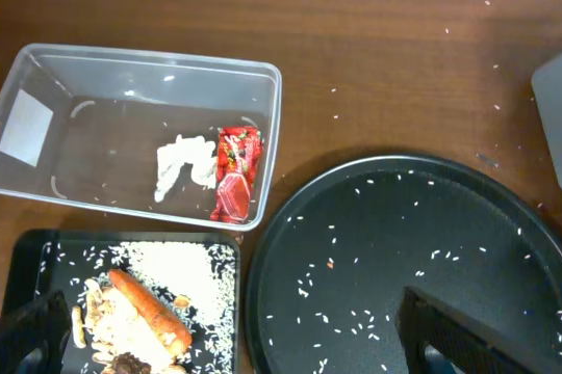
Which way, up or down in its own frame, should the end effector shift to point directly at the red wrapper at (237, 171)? Down
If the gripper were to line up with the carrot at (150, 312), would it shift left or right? Left
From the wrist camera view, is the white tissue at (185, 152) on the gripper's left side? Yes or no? Yes
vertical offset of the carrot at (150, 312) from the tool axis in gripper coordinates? Down: 22.1 centimeters
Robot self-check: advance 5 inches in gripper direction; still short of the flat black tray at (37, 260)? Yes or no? Yes
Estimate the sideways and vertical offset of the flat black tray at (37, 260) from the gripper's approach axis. Left: 25.1 centimeters / down: 19.7 centimeters
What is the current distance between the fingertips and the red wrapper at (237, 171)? 33.1 centimeters
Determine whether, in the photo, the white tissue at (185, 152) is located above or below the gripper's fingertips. Above
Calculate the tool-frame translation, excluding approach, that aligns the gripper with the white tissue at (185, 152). Left: 6.8 centimeters / down: 8.4 centimeters
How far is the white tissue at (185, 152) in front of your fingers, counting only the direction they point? 35.6 centimeters
